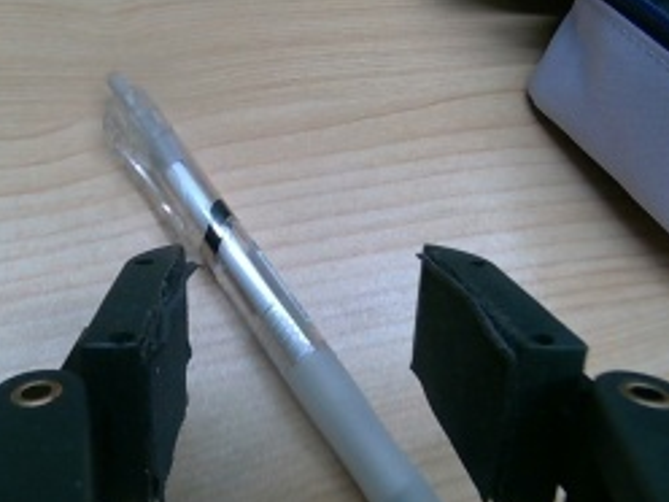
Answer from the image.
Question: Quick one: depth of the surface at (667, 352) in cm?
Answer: Approximately 16.0 centimeters.

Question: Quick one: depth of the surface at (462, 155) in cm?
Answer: Approximately 18.2 centimeters.

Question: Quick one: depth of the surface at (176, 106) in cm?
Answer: Approximately 16.4 centimeters.

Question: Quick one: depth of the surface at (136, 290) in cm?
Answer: Approximately 8.3 centimeters.

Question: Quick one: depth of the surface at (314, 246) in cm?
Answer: Approximately 14.9 centimeters.

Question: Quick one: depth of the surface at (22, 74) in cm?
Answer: Approximately 15.5 centimeters.

